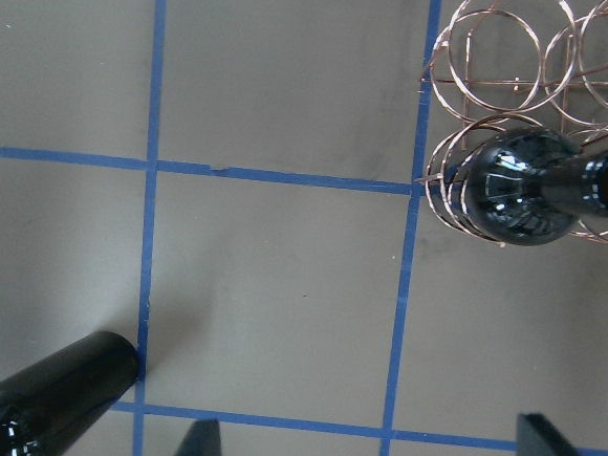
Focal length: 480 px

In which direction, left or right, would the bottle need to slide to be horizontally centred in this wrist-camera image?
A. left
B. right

B

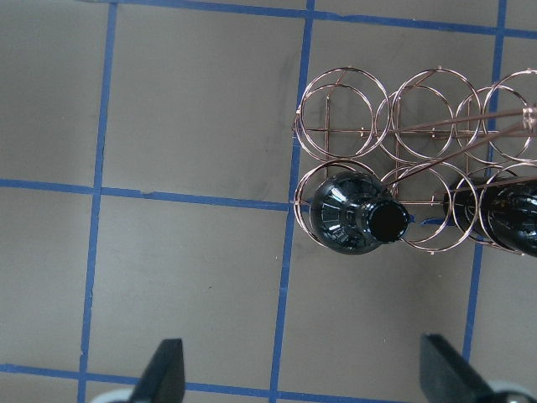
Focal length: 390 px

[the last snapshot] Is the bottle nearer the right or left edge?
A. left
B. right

B

